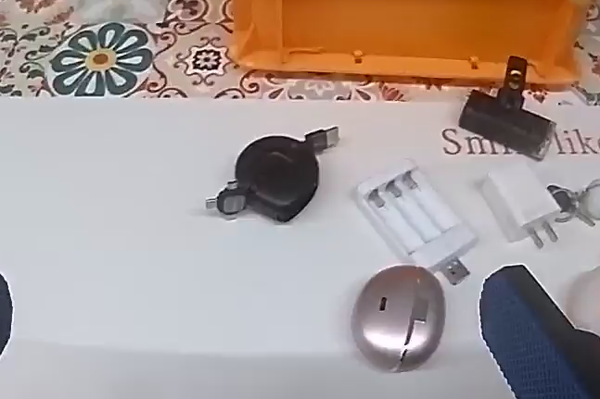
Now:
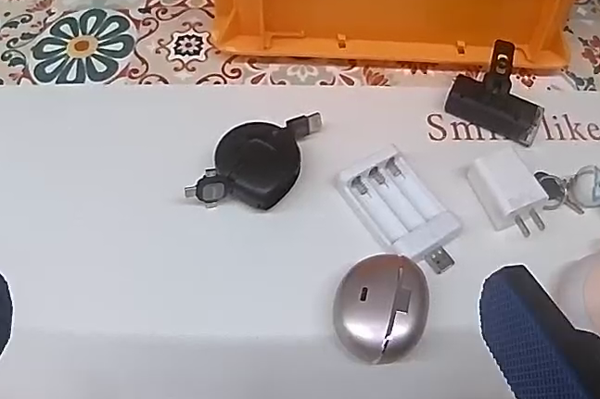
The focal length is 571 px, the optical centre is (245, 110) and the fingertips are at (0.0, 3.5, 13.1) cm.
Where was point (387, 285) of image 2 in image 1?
[405, 295]
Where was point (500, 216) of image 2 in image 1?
[514, 228]
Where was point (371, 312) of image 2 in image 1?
[390, 321]
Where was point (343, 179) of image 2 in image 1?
[361, 192]
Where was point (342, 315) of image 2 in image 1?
[361, 324]
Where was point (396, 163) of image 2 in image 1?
[412, 176]
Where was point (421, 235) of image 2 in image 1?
[437, 246]
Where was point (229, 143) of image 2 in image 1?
[249, 156]
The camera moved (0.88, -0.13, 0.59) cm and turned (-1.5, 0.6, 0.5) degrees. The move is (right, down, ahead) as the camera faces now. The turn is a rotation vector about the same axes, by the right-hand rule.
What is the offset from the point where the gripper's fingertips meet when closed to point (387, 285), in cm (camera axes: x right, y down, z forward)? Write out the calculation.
Same point in image 1: (405, 295)
Lens distortion: too large to triangulate
Depth by eye ≈ 29.1 cm
Right of the camera ≈ 7.6 cm
Down from the camera ≈ 9.4 cm
From the fingertips = (right, down, depth) - fingertips = (7.6, 9.4, 29.1) - (0.0, 3.5, 13.1) = (7.6, 5.9, 16.0) cm
Between the fingers? no
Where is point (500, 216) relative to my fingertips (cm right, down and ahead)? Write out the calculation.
Same point in image 1: (514, 228)
Lens distortion: too large to triangulate
Depth by eye ≈ 32.8 cm
Right of the camera ≈ 16.0 cm
Down from the camera ≈ 6.6 cm
From the fingertips = (right, down, depth) - fingertips = (16.0, 6.6, 32.8) - (0.0, 3.5, 13.1) = (16.0, 3.1, 19.7) cm
Between the fingers? no
